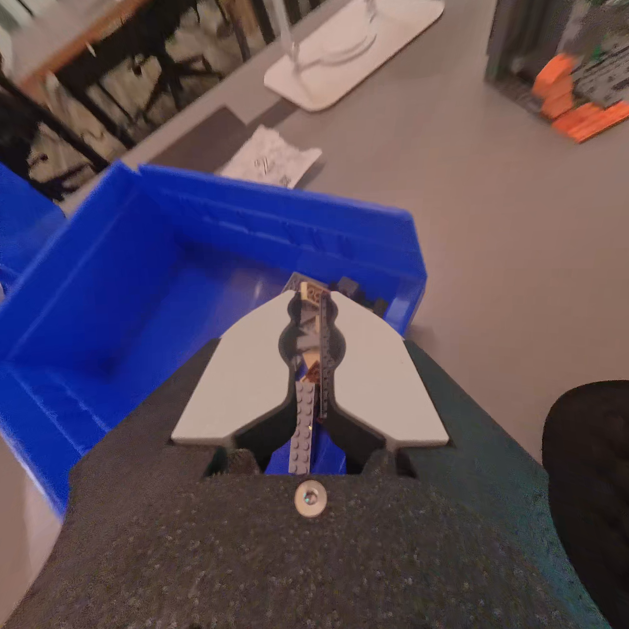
Q: Report the depth value at the point at (459,422).
A. 3.4 cm B. 6.7 cm C. 1.7 cm D. 13.3 cm
A: B
Q: Report the depth value at the point at (564,390).
A. 17.3 cm B. 11.3 cm C. 26.7 cm
A: A
Q: Report the depth value at the point at (164,82).
A. 388.5 cm B. 182.0 cm C. 85.3 cm
A: B
Q: Report the depth value at the point at (332,175).
A. 17.3 cm B. 53.6 cm C. 30.5 cm
A: C
Q: Report the depth value at the point at (147,119).
A. 192.7 cm B. 41.8 cm C. 69.6 cm D. 115.8 cm
A: A
Q: Report the depth value at the point at (207,106).
A. 44.5 cm B. 89.7 cm C. 22.1 cm D. 11.0 cm
A: A
